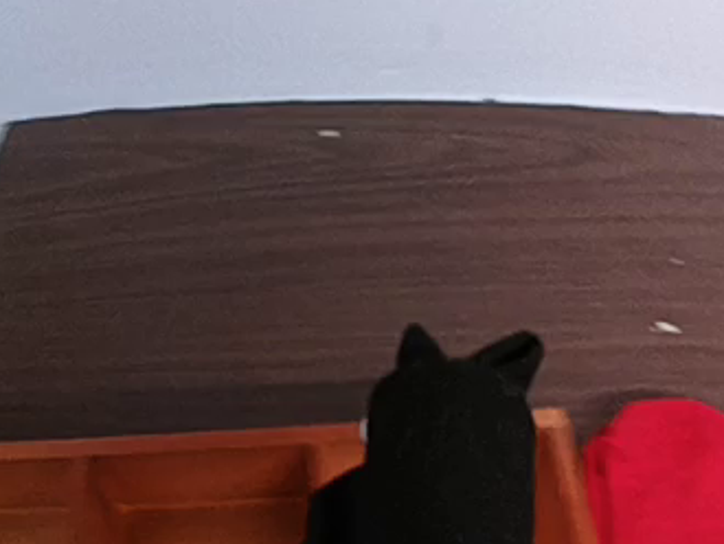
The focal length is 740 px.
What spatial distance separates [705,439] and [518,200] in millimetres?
165

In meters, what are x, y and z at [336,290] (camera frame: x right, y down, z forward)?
(-0.012, 0.009, 0.348)

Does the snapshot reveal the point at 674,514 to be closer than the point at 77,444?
No

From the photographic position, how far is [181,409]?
11.95 inches

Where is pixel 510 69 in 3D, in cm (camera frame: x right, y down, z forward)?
(9.2, -13.0, 45.2)

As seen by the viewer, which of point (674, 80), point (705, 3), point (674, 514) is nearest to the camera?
point (674, 514)

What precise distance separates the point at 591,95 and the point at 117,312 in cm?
32.9

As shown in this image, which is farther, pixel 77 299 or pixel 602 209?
pixel 602 209

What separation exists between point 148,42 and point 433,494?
39.0cm

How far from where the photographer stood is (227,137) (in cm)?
41.8

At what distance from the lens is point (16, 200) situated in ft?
1.253

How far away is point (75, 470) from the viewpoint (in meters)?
0.234

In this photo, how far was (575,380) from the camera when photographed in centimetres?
32.1

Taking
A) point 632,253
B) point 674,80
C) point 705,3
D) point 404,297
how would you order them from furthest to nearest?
point 674,80 > point 705,3 > point 632,253 > point 404,297

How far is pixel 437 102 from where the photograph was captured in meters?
0.449

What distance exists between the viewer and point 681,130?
1.475 feet

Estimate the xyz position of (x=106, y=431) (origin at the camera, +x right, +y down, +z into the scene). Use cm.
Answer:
(-10.9, 6.5, 29.5)

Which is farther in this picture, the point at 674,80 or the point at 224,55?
the point at 674,80

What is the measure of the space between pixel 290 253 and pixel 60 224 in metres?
0.126

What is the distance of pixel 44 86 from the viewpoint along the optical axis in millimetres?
425

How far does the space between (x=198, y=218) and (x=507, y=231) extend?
16.0 cm

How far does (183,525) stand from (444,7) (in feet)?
1.036

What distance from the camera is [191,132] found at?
420mm
